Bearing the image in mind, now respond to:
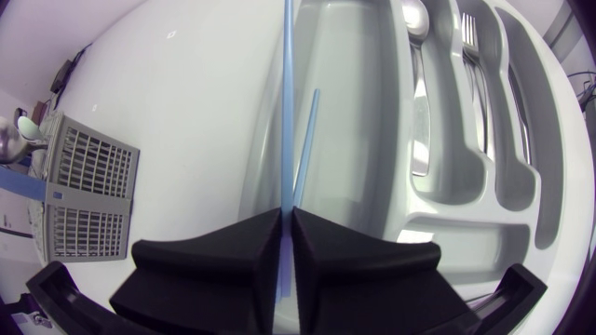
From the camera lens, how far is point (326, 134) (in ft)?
0.542

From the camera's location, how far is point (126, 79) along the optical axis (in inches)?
10.73

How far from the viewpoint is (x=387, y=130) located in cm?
12.9

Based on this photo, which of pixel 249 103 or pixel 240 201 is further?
pixel 249 103

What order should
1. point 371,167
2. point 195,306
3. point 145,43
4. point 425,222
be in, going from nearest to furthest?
point 195,306
point 425,222
point 371,167
point 145,43

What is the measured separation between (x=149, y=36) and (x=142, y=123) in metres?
0.217

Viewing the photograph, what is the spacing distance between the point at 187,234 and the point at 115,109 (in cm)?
25.9

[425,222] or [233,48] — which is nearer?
[425,222]

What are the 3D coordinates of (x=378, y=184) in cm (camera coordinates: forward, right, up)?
(13.1, 5.9, -1.9)

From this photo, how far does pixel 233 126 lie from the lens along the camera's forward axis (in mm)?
189

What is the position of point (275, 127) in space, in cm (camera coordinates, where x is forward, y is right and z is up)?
(13.3, -0.9, 1.8)

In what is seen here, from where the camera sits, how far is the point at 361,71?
0.563 ft

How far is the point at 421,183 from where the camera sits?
13.8cm

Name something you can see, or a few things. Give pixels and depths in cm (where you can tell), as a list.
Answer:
- spoon (417, 55): 16.0 cm
- fork (471, 47)
- thin light-blue stick (285, 112)

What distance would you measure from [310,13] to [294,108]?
0.326 ft

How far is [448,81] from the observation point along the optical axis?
0.462 ft

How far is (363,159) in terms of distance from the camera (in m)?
0.153

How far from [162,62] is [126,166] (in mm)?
162
